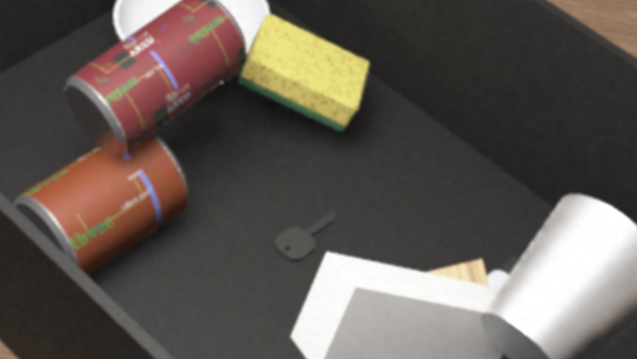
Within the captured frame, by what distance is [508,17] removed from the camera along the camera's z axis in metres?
1.00

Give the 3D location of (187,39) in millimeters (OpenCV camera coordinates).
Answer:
(-91, -97, 959)

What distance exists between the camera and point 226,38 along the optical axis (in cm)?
97.2

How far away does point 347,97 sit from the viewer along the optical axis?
1.05 meters

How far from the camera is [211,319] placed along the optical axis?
978 mm

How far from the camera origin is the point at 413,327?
32.17 inches

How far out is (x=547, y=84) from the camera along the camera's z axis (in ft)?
3.31

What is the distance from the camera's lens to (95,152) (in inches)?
38.72

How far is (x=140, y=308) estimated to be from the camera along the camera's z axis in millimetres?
979

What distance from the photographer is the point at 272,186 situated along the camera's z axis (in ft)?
3.50
